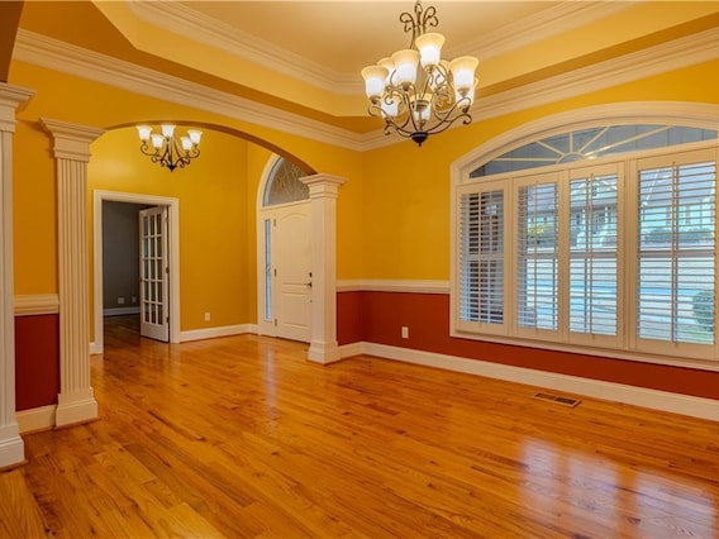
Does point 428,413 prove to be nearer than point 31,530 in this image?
No

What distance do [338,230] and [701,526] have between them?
3938mm

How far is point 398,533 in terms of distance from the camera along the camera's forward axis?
1.81m

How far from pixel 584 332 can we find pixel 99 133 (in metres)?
4.17

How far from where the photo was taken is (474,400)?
351 cm

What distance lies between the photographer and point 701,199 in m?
3.02

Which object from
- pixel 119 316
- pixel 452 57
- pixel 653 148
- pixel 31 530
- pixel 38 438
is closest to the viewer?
pixel 31 530

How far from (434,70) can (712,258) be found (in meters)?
2.36

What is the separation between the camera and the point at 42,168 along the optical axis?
284 cm

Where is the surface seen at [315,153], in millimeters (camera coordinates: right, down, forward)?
(-493, -1302, 4664)

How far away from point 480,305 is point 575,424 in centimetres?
147

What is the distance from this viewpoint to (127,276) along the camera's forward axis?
943cm

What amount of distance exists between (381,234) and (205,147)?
3266mm

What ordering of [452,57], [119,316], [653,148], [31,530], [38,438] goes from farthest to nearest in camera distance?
[119,316] → [452,57] → [653,148] → [38,438] → [31,530]

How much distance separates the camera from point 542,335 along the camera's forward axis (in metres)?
3.81

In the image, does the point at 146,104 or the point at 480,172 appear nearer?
the point at 146,104

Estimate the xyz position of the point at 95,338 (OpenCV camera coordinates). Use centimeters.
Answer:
(-341, 89, 530)

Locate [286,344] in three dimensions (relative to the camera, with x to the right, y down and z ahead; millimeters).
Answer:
(-1032, 1066, 5861)

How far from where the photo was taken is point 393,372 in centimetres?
440

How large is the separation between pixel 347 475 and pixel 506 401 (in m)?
1.75

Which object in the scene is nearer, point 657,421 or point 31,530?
point 31,530

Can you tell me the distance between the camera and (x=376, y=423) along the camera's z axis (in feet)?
9.91

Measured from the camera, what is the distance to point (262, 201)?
6628 millimetres
